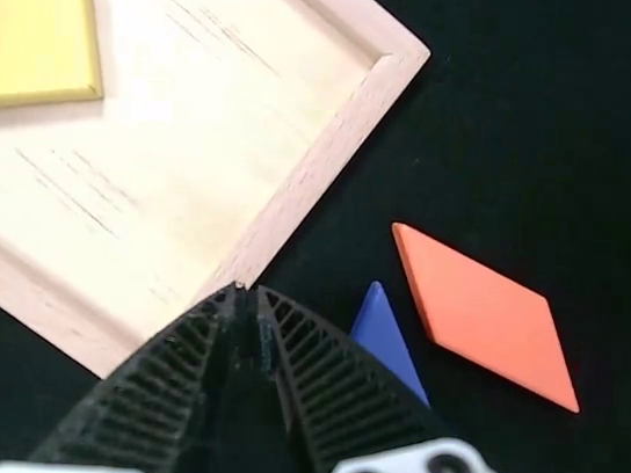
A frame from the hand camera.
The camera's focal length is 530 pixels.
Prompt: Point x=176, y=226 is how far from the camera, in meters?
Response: 0.142 meters

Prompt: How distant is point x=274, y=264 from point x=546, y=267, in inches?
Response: 3.2 inches

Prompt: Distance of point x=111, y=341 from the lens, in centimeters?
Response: 13.8 centimeters

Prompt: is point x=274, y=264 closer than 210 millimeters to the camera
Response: yes

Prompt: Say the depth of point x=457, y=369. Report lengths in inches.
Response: 6.2 inches

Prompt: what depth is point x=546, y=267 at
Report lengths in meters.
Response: 0.160 meters

